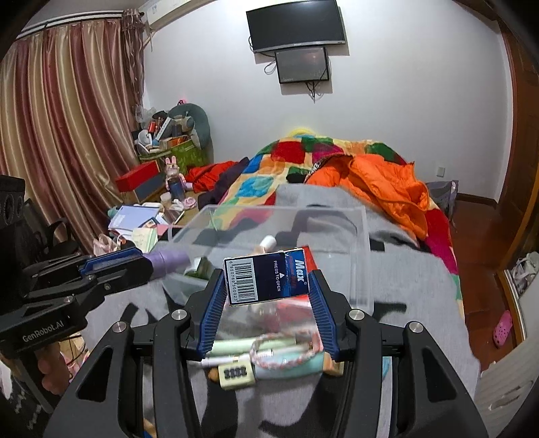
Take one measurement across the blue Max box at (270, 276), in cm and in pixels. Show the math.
Physical size ≈ 2.7 cm
Edge pixels: (267, 252), (274, 300)
Size in pixels = sqrt((274 - 267)^2 + (300 - 252)^2) = 49 px
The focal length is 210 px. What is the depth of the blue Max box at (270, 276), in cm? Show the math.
Depth = focal length * physical size / size in pixels = 210 * 2.7 / 49 = 11.6 cm
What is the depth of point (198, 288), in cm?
20.5
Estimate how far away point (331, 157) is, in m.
0.59
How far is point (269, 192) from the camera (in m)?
0.72
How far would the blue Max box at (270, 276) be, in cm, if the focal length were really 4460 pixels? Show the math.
Depth = focal length * physical size / size in pixels = 4460 * 2.7 / 49 = 245.8 cm
